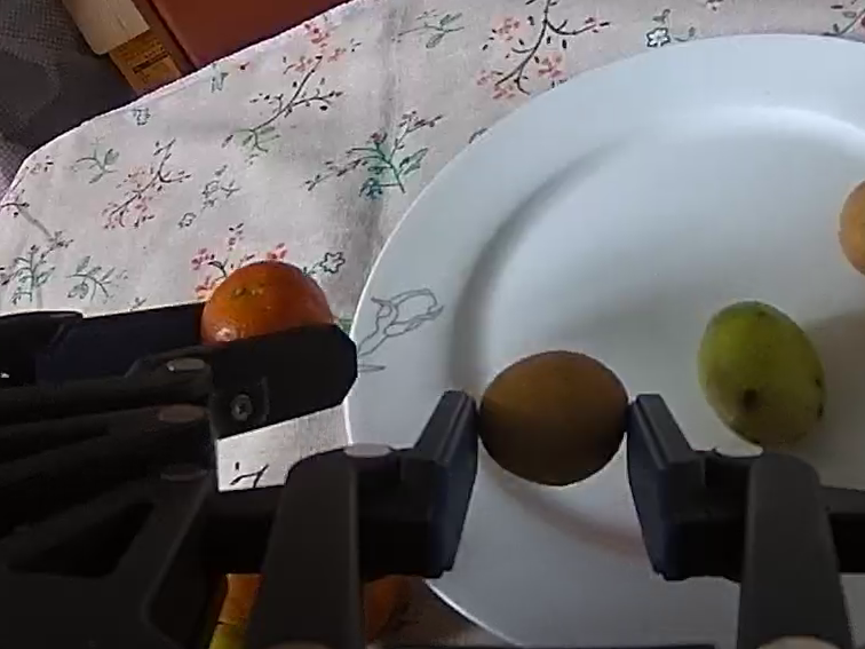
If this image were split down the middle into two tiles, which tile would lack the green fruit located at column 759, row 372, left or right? left
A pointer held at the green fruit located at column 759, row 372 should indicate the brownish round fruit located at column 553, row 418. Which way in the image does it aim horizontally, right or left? left
